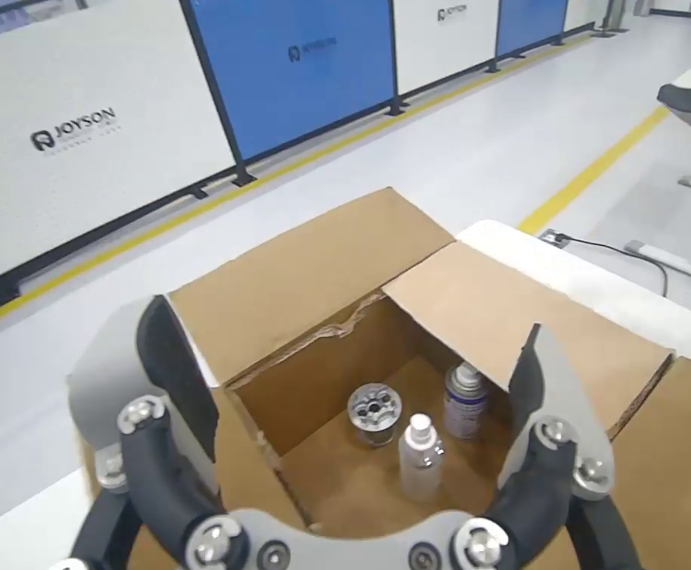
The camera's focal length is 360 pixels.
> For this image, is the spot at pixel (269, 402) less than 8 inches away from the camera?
No
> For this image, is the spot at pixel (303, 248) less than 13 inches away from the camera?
No
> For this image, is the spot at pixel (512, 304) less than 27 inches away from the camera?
Yes
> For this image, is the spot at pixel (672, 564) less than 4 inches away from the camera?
No
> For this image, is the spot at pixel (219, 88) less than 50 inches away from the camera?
No
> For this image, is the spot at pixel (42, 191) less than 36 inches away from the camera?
No
